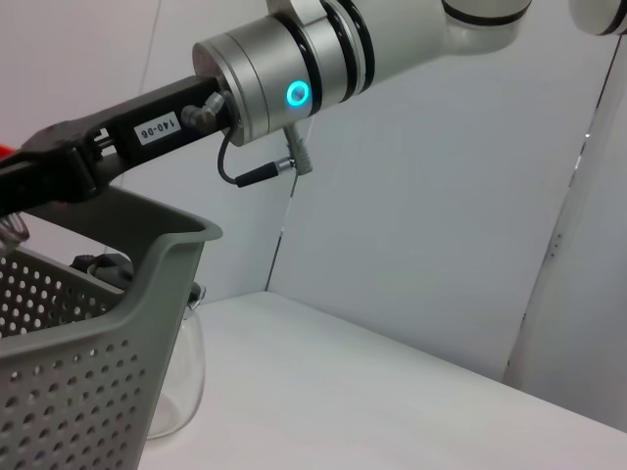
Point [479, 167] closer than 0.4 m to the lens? No
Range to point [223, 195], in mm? 791
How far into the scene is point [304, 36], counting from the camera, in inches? 11.7
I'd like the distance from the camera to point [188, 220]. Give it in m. 0.351
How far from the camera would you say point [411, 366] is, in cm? 81.9
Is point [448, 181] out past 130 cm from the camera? No
